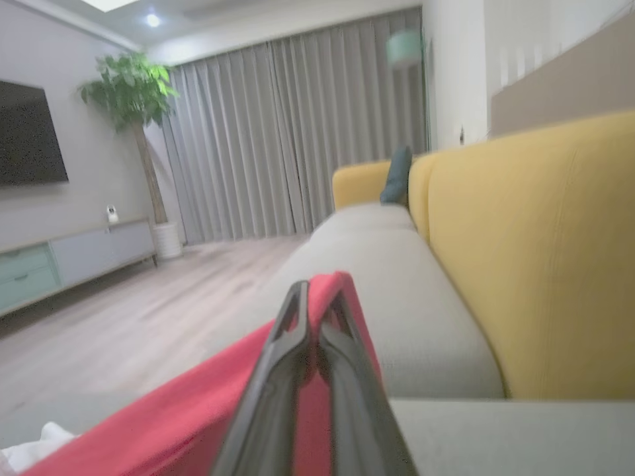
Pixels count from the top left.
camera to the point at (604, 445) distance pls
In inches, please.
10.9in
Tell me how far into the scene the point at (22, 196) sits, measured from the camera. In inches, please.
89.9in
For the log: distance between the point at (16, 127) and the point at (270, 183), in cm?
226.7cm
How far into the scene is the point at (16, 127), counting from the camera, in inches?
88.5in
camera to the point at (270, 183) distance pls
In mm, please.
3880mm
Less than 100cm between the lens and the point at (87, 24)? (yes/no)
no
